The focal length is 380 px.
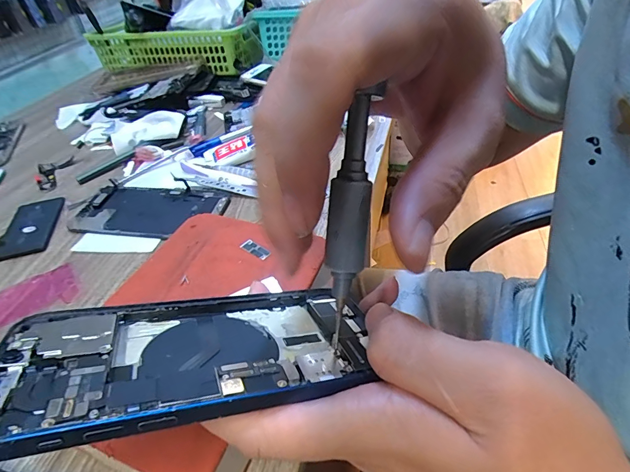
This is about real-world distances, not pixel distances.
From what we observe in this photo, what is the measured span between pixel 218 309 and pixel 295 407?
2.74 inches

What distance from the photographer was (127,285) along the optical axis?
0.24 m

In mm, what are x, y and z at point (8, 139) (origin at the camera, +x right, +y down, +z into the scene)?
(-434, -137, 538)

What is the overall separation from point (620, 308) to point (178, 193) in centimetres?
36.8

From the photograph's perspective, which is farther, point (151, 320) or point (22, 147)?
point (22, 147)

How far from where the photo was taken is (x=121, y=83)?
0.62 meters

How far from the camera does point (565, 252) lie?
0.973 feet

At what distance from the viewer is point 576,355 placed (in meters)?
0.27

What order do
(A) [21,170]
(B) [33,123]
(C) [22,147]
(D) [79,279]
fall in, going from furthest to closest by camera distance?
1. (B) [33,123]
2. (C) [22,147]
3. (A) [21,170]
4. (D) [79,279]

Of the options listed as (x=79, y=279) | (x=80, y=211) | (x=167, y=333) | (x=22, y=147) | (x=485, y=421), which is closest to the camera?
(x=485, y=421)

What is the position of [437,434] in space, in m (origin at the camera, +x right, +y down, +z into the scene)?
(0.039, 0.063, 0.122)

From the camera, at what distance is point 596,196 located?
0.26 m

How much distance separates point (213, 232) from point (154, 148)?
0.23m

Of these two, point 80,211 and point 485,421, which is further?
point 80,211

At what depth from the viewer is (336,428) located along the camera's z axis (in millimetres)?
130

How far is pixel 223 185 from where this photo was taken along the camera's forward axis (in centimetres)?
38.1

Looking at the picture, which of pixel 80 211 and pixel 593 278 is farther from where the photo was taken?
pixel 80 211

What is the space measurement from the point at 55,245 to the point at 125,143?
17.0 cm

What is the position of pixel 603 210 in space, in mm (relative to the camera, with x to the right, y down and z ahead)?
(196, -18, 259)

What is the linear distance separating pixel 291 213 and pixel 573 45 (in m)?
0.29

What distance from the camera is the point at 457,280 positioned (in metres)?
0.47

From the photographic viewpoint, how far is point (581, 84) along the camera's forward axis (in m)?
0.27
